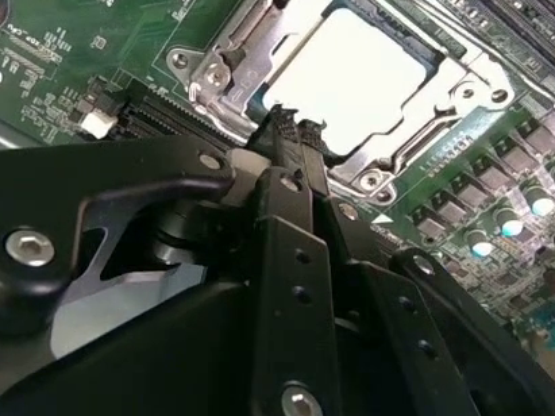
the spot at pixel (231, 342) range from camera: 3 inches
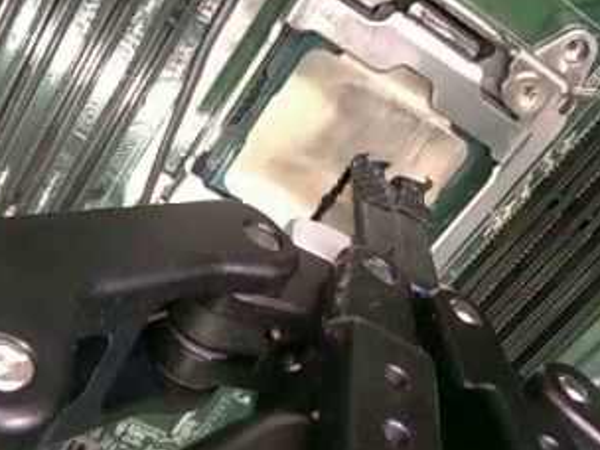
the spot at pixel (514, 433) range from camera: 4 inches
